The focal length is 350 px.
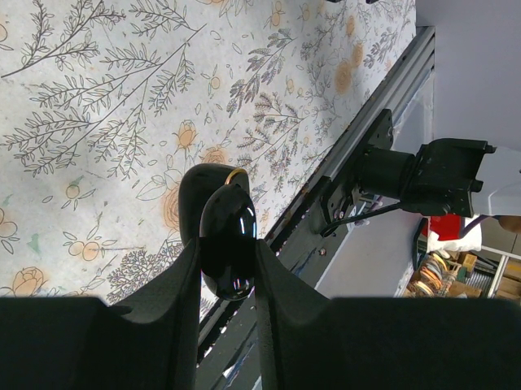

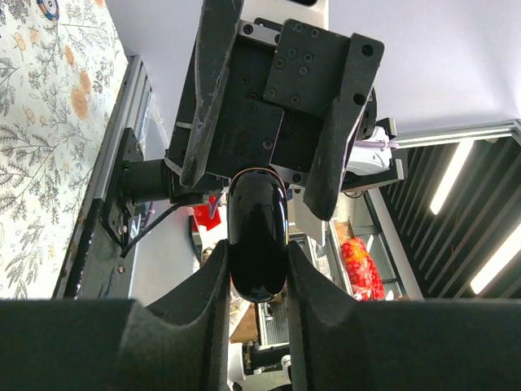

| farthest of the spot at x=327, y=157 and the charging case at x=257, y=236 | The spot at x=327, y=157 |
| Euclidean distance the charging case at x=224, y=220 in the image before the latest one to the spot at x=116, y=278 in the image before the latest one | 6 inches |
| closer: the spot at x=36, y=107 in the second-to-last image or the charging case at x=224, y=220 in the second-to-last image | The charging case at x=224, y=220 in the second-to-last image |
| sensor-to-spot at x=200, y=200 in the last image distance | 20 inches |
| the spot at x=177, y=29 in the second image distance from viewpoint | 27 inches |
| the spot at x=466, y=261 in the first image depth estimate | 152 inches |
